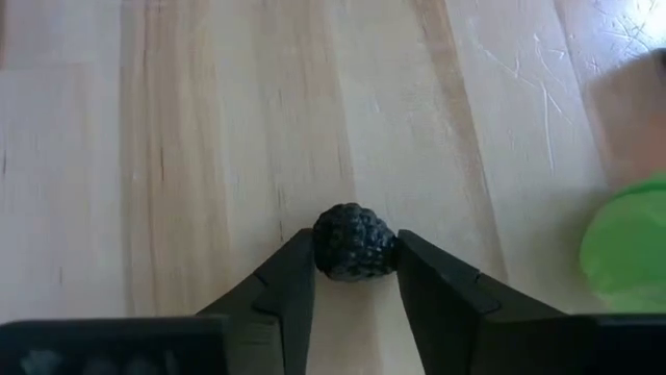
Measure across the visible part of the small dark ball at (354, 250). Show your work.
True size ≈ 2.3 cm
Endpoints: (354, 203), (354, 280)
Size in pixels = 280 − 203 = 77 px
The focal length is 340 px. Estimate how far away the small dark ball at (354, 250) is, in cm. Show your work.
Depth = focal length × true size / size in pixels = 340 × 2.3 / 77 = 10.2 cm
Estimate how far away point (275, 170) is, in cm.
11.6
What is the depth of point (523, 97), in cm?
12.4
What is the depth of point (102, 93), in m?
0.120
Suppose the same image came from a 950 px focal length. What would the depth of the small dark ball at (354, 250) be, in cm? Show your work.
Depth = focal length × true size / size in pixels = 950 × 2.3 / 77 = 28.4 cm
